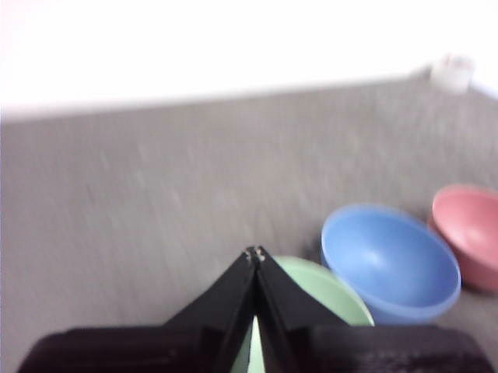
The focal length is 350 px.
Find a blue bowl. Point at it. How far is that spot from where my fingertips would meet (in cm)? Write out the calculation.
Where the fingertips would meet: pixel (254, 258), depth ≈ 13.3 cm
Blue bowl: pixel (398, 266), depth ≈ 45.5 cm
Forward = object depth - fingertip depth = 45.5 - 13.3 = 32.2 cm
Right of the fingertips ≈ 18.4 cm
Down from the fingertips ≈ 7.5 cm
Straight-line distance = √(forward² + right² + down²) = √(32.2² + 18.4² + 7.5²) = 37.8 cm
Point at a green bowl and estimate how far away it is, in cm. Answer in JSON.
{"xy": [315, 279], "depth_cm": 37.3}
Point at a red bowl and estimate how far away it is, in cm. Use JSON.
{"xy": [464, 217], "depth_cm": 53.1}
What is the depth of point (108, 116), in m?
0.776
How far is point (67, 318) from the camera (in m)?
0.392
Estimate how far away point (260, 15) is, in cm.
80.3
